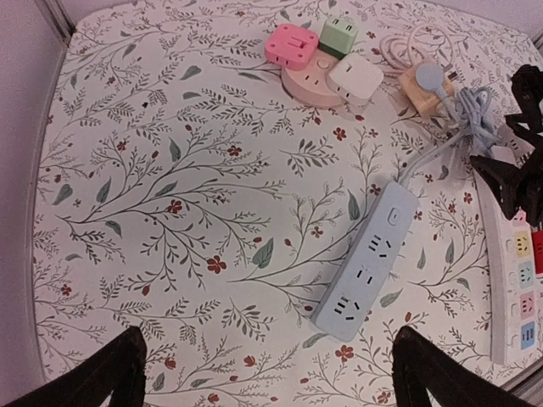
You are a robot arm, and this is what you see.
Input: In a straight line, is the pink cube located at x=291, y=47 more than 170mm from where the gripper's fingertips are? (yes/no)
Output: Yes.
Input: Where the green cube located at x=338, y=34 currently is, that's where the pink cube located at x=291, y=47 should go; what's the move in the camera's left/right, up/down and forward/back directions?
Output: 56mm to the right, 14mm up, 14mm back.
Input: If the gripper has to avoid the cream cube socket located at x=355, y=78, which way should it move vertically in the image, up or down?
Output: Down.
